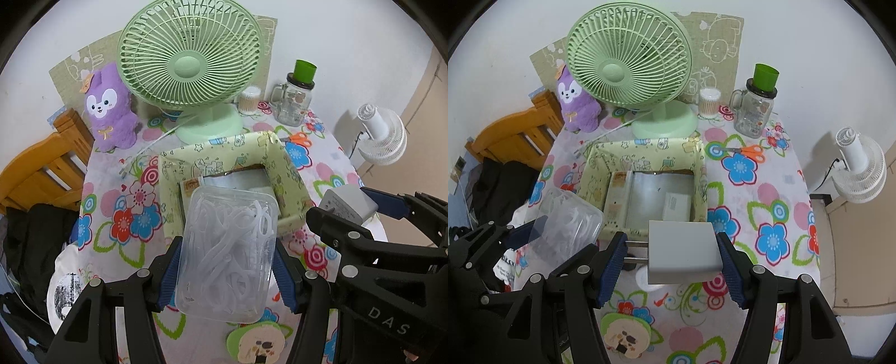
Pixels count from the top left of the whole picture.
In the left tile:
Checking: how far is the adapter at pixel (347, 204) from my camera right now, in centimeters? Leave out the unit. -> 9.9
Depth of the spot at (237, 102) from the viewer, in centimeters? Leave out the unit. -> 44.3
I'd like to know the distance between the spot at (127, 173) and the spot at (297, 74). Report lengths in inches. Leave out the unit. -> 17.8
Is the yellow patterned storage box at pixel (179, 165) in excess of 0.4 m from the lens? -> no
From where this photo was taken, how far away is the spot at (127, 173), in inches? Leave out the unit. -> 13.5
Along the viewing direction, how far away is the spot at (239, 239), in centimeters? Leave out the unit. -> 10.3
